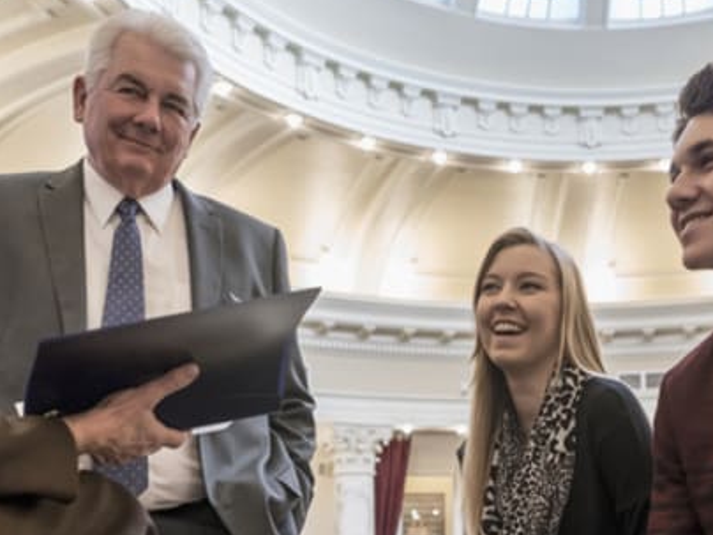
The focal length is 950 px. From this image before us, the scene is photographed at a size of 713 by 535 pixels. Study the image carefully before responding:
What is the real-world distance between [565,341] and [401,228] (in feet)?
32.4

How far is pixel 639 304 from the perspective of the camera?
1136 cm

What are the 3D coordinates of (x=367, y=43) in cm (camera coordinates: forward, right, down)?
(1096, 14, -255)

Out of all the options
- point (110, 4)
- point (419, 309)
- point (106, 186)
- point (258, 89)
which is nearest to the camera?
point (106, 186)

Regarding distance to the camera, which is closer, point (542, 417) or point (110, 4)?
point (542, 417)

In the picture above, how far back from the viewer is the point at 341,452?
36.9 ft

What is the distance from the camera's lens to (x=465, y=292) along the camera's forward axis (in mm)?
12585

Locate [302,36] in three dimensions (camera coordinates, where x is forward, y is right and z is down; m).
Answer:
(10.12, -0.55, -2.42)

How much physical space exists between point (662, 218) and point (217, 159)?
5706 mm

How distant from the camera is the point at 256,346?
1.42 meters

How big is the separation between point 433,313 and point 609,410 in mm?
9239

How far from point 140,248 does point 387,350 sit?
31.2ft

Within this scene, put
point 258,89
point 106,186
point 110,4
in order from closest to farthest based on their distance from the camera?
point 106,186, point 110,4, point 258,89

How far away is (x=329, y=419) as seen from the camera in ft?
36.8

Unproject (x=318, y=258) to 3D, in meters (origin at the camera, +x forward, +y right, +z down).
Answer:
(11.91, -0.46, -0.11)

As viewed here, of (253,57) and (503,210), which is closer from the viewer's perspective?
(253,57)

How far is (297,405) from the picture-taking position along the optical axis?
2226mm

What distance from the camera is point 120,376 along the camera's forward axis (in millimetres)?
1367

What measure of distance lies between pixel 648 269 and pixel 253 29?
6.13 meters

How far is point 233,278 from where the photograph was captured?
86.0 inches

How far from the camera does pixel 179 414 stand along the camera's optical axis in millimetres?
1470

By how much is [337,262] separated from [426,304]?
4.36ft
